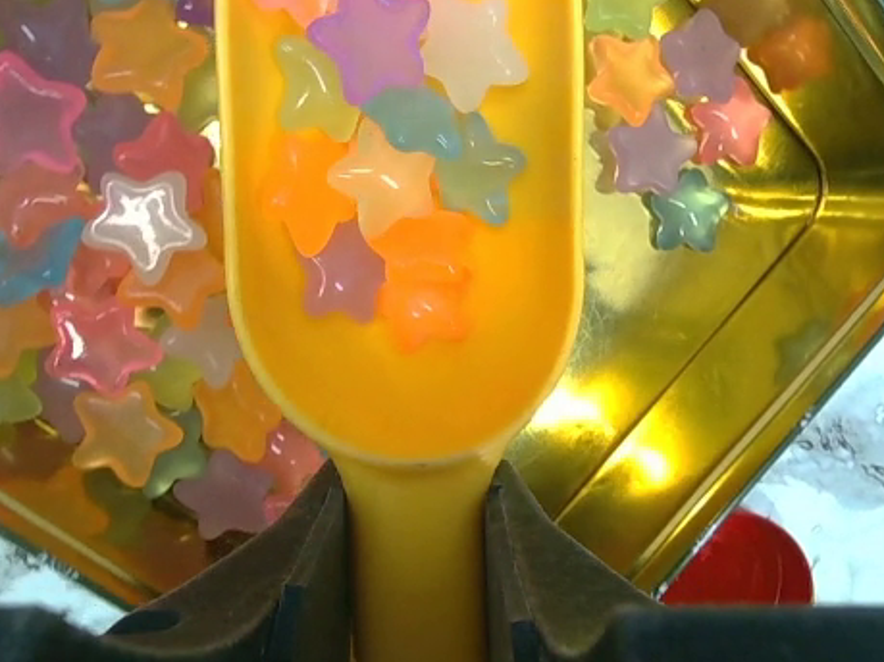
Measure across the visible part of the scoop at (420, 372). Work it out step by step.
Real span ≈ 5.0 cm
Edges: (257, 374), (559, 372)
Span in pixels = √((559 - 257)² + (374 - 372)²) = 302 px
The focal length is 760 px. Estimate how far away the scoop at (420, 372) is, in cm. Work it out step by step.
Distance from the camera = focal length · real span / span in pixels = 760 · 5.0 / 302 = 12.6 cm
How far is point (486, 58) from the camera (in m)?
0.131
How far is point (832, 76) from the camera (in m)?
0.165
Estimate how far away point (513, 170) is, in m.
0.133
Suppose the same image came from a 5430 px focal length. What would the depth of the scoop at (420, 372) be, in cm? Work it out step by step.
Distance from the camera = focal length · real span / span in pixels = 5430 · 5.0 / 302 = 89.9 cm
